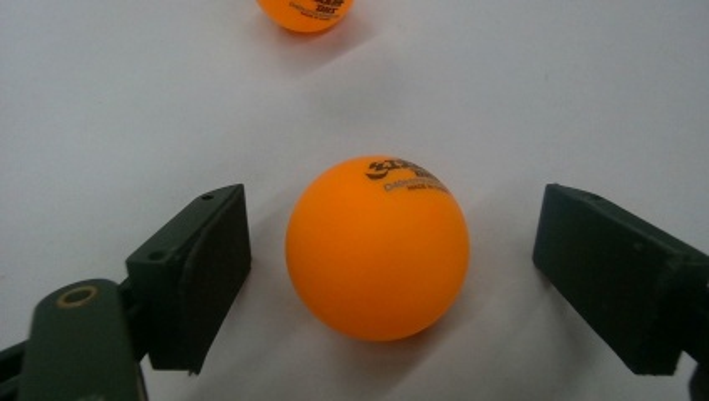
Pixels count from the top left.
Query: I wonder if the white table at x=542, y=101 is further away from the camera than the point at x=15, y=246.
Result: Yes
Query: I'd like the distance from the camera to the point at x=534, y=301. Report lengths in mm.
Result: 95 millimeters
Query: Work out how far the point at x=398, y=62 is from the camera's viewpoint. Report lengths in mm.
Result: 134 millimeters
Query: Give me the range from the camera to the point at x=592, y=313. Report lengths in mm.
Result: 73 millimeters
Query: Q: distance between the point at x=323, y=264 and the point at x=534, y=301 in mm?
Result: 61 millimeters
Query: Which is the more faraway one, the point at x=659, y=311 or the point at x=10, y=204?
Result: The point at x=10, y=204
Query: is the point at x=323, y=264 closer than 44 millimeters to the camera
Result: No
